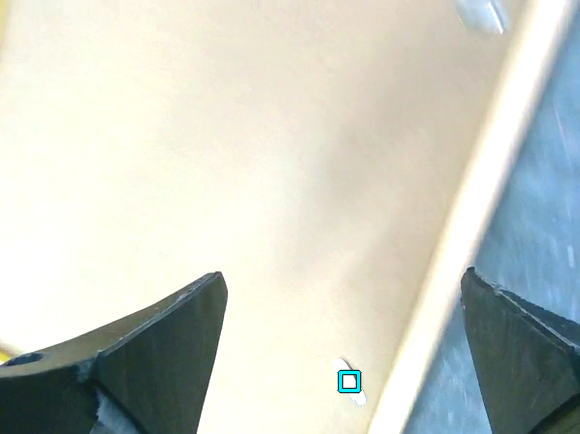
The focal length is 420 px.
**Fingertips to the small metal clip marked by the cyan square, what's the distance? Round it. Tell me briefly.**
Close to 11 cm.

